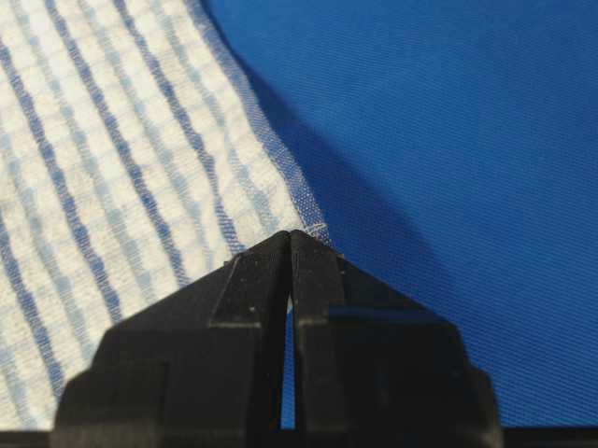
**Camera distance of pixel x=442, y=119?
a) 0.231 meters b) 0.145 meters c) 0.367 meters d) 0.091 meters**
a

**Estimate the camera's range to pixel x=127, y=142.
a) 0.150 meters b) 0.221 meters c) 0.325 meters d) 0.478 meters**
b

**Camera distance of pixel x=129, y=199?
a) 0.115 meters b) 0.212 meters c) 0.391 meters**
b

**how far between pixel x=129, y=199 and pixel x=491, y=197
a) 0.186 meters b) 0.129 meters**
b

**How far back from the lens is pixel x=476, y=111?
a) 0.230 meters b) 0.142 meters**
a

